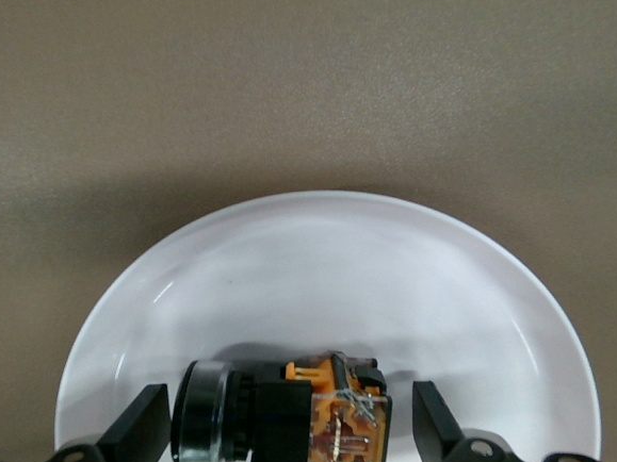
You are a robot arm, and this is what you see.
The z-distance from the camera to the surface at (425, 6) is 132 millimetres.
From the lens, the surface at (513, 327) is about 142 millimetres away.
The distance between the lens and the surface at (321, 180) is 143 millimetres.
